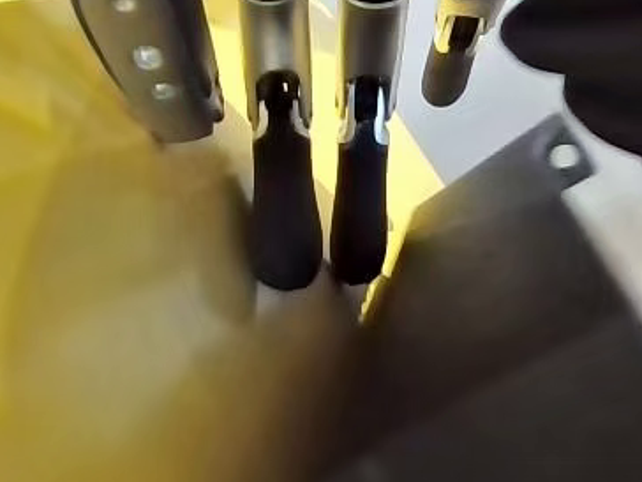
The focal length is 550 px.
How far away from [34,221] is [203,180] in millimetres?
56

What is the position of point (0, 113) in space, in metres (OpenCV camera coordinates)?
(-0.059, -0.024, 0.100)

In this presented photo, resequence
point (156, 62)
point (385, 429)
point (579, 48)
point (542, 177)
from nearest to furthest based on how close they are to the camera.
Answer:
point (579, 48)
point (156, 62)
point (385, 429)
point (542, 177)

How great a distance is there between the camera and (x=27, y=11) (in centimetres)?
11.4

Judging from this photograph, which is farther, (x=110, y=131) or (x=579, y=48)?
(x=110, y=131)

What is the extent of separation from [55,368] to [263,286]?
0.070 metres

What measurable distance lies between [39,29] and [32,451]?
8.4cm

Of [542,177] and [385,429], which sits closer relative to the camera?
[385,429]

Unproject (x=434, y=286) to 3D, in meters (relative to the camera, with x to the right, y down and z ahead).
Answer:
(0.039, 0.016, 0.191)

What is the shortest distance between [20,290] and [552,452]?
0.338ft

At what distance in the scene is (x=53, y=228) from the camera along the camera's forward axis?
104 millimetres

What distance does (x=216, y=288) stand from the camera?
14.1 cm

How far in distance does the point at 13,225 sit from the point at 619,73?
0.314 feet

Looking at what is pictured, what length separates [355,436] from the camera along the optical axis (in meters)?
0.148

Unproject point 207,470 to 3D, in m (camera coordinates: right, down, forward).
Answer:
(-0.024, 0.048, 0.117)

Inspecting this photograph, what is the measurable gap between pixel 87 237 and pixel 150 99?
0.101 ft

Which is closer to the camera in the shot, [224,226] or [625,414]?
[625,414]

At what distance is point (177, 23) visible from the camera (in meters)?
0.094

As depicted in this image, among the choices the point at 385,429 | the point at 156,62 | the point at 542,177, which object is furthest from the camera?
the point at 542,177

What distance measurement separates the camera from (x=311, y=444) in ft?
0.487

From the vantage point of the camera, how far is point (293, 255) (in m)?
0.156

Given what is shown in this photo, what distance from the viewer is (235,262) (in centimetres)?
15.2

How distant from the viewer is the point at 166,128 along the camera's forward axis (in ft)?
0.393
